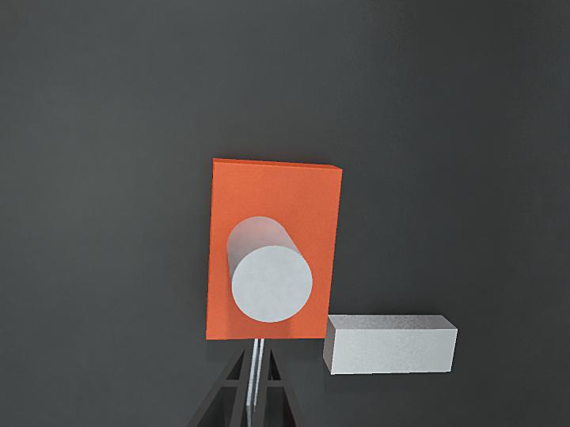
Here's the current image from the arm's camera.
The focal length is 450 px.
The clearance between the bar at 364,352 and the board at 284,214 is 0.5 cm.
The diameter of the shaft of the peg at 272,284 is 2.7 cm.
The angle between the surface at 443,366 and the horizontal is 0 deg.
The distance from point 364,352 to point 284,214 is 7.8 cm.
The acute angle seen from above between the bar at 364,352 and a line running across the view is 5 deg.
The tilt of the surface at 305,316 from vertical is 90 deg.
